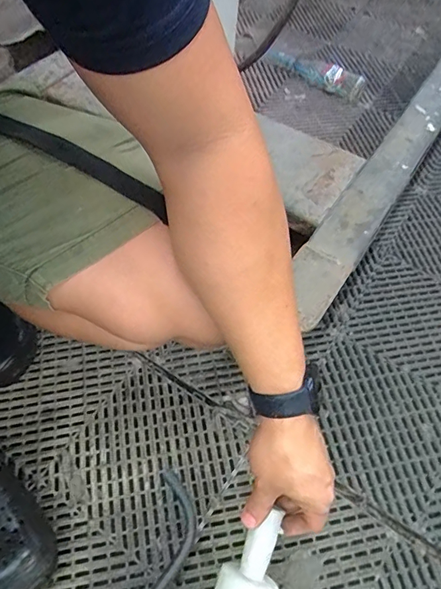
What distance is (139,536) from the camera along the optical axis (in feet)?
1.794

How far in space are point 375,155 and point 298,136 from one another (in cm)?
14.3

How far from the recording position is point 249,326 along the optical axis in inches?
14.77

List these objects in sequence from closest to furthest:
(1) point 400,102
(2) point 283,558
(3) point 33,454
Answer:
(2) point 283,558 < (3) point 33,454 < (1) point 400,102

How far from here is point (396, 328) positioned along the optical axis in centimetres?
73.2

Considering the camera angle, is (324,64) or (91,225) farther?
(324,64)

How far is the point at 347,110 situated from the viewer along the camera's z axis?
106.9 centimetres

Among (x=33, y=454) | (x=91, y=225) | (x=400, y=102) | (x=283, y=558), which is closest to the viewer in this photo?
(x=91, y=225)

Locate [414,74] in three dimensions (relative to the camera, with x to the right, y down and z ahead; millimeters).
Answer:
(492, -556, 1153)

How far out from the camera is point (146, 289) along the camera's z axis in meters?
0.412

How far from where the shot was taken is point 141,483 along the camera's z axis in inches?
22.77

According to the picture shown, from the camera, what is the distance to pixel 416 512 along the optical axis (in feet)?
1.905

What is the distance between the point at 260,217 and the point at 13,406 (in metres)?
0.473

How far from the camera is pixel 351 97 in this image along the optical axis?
108.6 centimetres

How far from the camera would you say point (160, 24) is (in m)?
0.274

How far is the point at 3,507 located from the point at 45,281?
0.273 m

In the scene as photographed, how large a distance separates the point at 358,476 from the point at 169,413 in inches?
10.43

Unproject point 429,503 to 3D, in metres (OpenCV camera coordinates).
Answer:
(0.268, 0.268, 0.585)

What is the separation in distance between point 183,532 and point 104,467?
129mm

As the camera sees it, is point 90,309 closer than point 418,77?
Yes

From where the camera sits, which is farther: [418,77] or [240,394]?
[418,77]

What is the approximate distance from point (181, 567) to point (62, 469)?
189mm

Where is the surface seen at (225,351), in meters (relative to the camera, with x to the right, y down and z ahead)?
(0.007, 0.086, 0.685)
